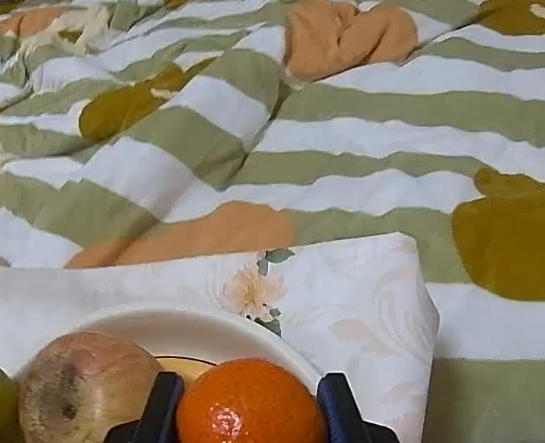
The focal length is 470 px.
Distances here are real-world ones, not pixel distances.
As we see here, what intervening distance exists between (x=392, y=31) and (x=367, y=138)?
0.726 feet

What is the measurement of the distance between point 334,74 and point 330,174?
221 millimetres

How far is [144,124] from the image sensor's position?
550 mm

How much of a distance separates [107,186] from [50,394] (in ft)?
1.208

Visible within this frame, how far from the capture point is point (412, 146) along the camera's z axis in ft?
1.770

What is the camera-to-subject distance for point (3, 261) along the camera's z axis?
520 millimetres

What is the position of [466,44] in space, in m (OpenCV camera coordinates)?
(0.303, -0.282, 0.645)

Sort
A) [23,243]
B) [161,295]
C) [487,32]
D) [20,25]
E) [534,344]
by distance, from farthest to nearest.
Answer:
[20,25], [487,32], [23,243], [534,344], [161,295]

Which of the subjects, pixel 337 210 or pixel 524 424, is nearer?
pixel 524 424

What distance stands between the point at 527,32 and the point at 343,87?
35.0 centimetres

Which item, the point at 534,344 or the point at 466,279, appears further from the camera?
the point at 466,279

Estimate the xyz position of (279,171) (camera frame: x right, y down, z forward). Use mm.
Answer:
(9, -61, 562)

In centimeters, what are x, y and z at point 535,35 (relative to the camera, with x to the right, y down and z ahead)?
(43.9, -32.1, 64.3)

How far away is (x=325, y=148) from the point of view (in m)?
0.581

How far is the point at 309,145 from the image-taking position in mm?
590

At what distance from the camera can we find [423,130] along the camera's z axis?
56.1 centimetres

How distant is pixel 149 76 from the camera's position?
28.11 inches

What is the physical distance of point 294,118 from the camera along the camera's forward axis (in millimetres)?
632

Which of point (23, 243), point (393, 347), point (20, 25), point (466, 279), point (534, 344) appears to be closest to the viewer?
point (393, 347)

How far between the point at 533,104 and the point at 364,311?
0.485 m

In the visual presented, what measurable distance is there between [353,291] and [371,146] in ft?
1.191

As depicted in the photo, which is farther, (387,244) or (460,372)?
(460,372)

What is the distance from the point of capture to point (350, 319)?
0.734ft
